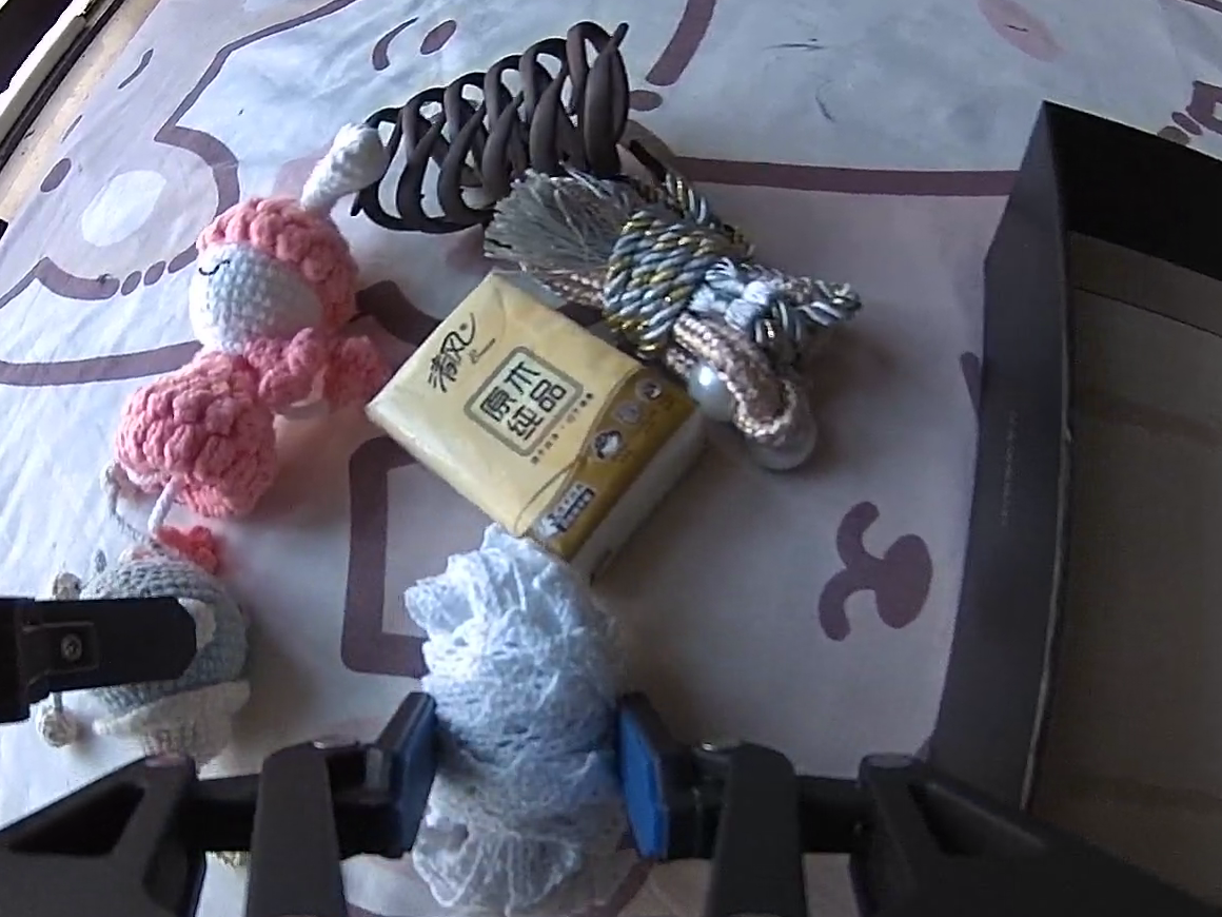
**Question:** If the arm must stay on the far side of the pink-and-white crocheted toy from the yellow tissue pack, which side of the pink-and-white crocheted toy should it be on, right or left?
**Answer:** Left.

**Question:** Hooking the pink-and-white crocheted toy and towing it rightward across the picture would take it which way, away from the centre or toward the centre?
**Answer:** Toward the centre.

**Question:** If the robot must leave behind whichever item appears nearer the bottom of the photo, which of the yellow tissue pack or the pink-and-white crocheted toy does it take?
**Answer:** The pink-and-white crocheted toy.

